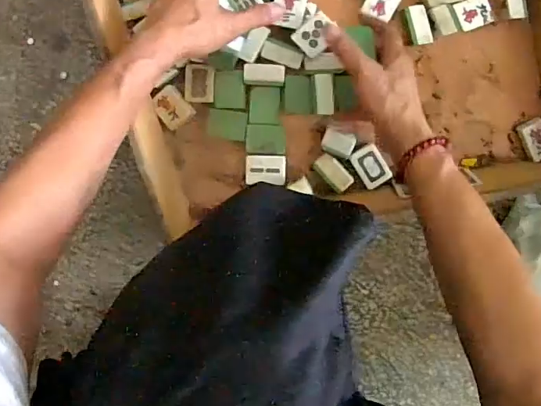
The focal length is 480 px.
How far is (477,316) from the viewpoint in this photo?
289 millimetres

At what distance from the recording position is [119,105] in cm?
32.8

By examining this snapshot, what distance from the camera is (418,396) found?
1.834ft

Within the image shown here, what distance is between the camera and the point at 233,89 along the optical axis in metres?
0.47

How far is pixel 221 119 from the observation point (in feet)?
1.55

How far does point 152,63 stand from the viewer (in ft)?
1.13

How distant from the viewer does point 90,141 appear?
0.31 metres

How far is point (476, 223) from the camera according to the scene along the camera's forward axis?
0.31 metres
